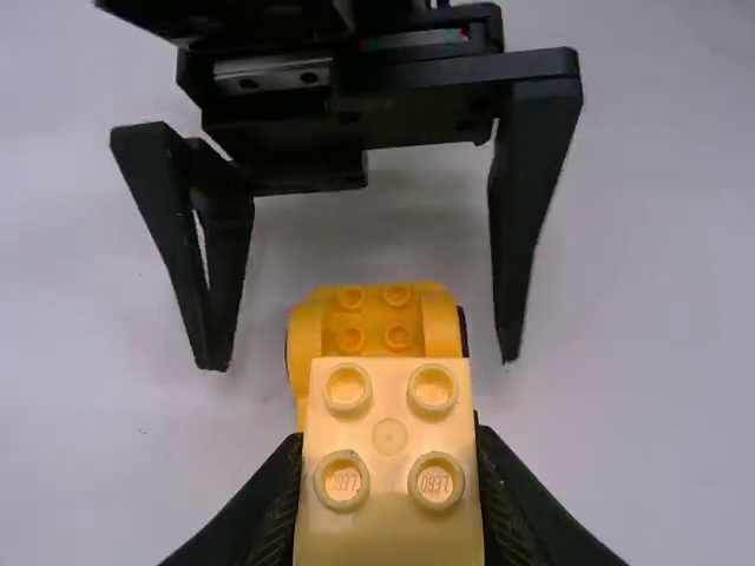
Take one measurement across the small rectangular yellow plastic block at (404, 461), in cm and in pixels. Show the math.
Real size ≈ 3.1 cm
Edges: (303, 461), (476, 461)
Apparent size = 476 - 303 = 173 px
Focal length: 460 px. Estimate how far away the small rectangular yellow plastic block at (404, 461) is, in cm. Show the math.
Distance = focal length × real size / apparent size = 460 × 3.1 / 173 = 8.2 cm
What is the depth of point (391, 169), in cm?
22.7
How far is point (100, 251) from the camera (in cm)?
21.2
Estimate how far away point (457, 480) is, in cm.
7.8
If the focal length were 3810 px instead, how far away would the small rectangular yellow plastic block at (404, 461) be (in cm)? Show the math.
Distance = focal length × real size / apparent size = 3810 × 3.1 / 173 = 68.3 cm
